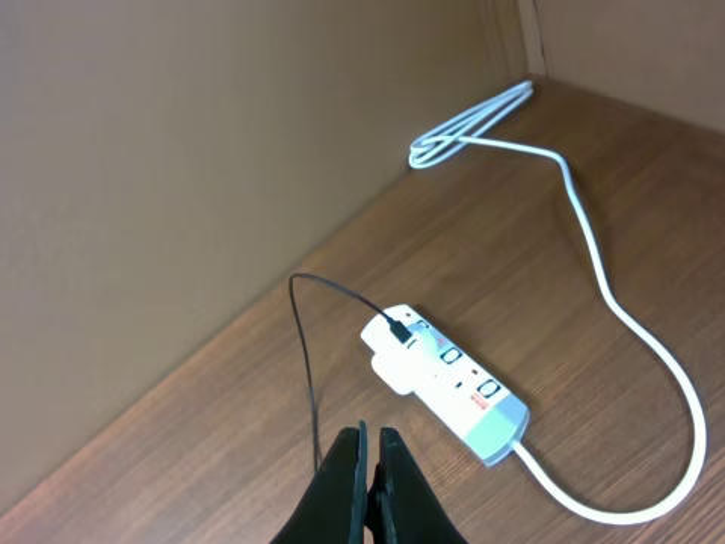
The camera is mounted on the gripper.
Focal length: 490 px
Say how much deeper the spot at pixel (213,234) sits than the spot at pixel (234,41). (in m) about 0.109 m
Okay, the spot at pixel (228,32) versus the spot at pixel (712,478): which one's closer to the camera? the spot at pixel (712,478)
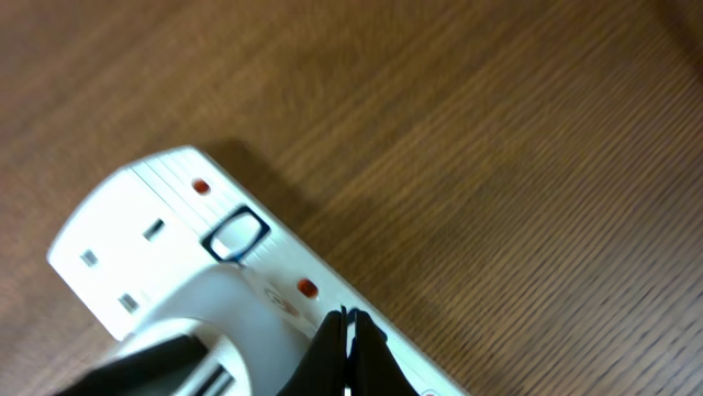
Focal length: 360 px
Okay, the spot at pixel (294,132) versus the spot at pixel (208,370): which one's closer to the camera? the spot at pixel (208,370)
